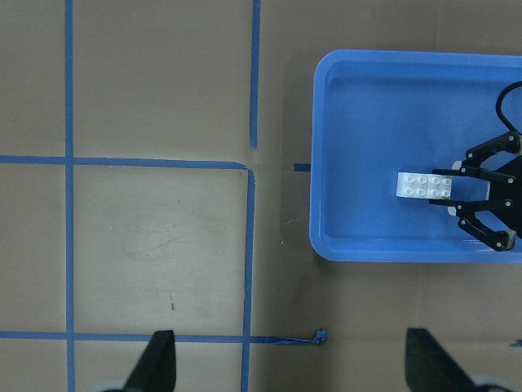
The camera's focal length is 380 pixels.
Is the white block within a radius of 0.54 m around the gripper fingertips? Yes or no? yes
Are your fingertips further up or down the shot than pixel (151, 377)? up
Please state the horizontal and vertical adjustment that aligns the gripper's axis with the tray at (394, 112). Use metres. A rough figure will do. 0.16 to the right / 0.13 up
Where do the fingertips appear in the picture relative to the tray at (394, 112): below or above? below
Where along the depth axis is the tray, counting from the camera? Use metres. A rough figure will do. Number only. 0.50
